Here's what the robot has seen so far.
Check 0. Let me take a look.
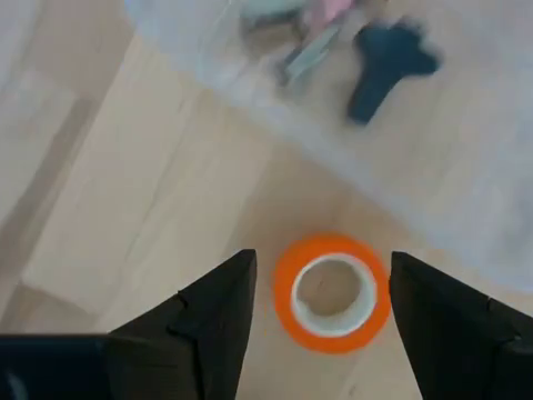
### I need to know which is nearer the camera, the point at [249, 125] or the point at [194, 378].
The point at [194, 378].

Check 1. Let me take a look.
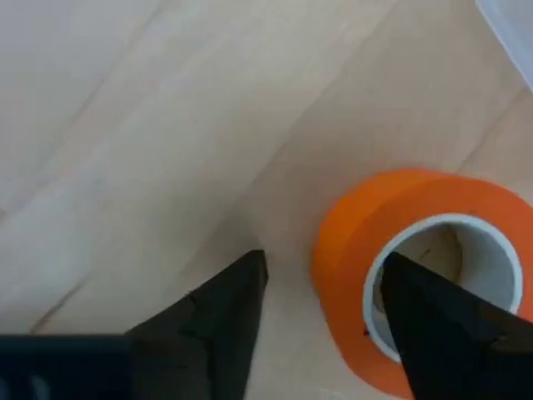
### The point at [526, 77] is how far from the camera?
103 mm.

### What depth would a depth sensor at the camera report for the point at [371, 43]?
98 mm.

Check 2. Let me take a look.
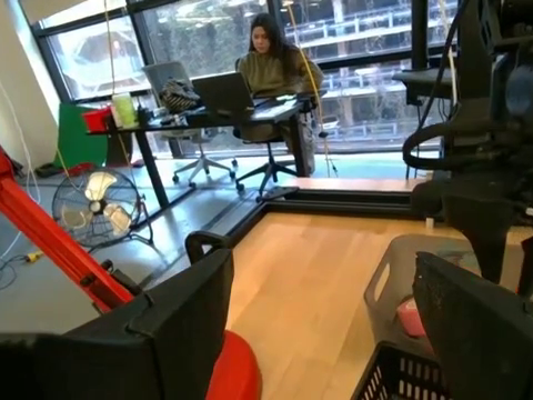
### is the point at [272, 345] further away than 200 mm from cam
Yes.

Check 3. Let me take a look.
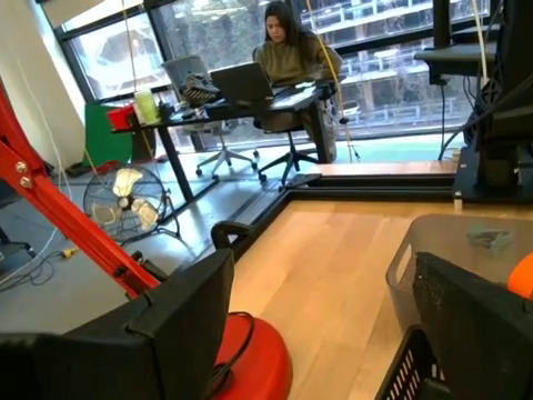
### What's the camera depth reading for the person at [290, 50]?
2383 mm.

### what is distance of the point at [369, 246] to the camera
522 mm.

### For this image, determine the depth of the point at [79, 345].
43 mm.

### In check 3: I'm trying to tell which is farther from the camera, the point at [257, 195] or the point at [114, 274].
The point at [257, 195].

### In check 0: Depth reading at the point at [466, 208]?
207 mm.

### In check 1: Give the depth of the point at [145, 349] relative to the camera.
38 mm.

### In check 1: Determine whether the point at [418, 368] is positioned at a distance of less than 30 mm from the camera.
No.

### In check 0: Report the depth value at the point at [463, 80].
206 mm.

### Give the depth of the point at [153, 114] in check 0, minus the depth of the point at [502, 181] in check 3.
-318 mm.

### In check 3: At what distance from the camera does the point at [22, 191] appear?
324 mm.

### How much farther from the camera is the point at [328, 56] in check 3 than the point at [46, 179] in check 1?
2256 mm.

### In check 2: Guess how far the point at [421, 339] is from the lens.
345 mm.

